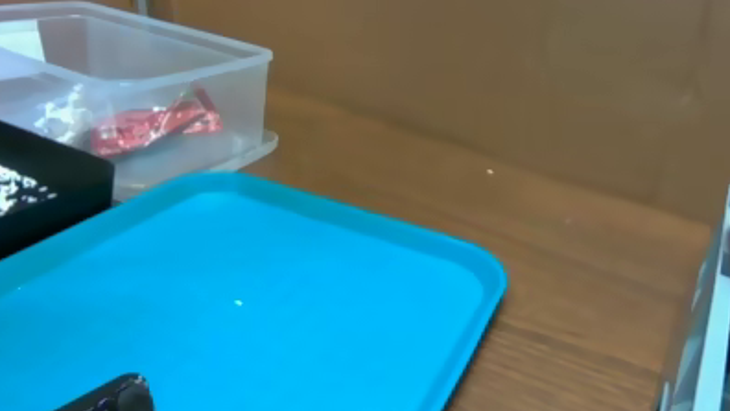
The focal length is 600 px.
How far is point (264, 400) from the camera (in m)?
0.33
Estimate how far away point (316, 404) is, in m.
0.33
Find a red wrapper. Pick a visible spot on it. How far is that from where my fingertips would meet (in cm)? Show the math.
Where the fingertips would meet: at (437, 408), depth ≈ 9.5 cm
Red wrapper: at (135, 128), depth ≈ 47.3 cm
Forward = object depth − fingertip depth = 47.3 − 9.5 = 37.8 cm
Right of the fingertips ≈ -24.1 cm
Down from the fingertips ≈ -8.3 cm
Distance = √(forward² + right² + down²) = √(37.8² + (-24.1)² + (-8.3)²) = 45.6 cm
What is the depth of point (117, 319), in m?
0.37
